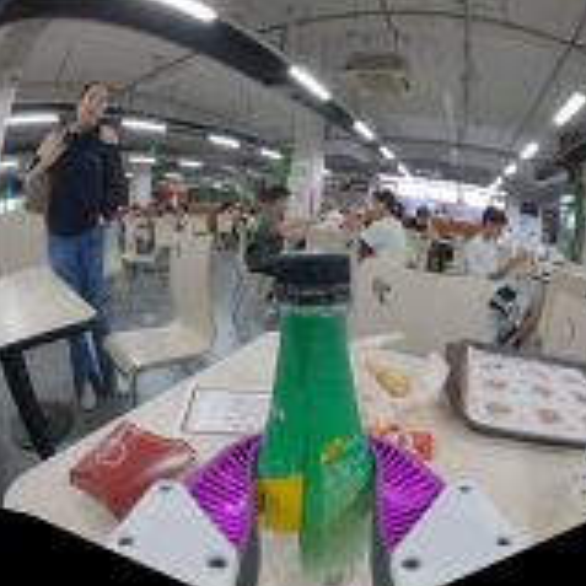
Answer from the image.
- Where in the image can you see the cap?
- 311,278
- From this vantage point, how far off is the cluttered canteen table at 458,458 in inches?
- About 10.8 inches
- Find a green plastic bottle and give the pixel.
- 315,421
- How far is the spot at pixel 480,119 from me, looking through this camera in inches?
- About 188.6 inches
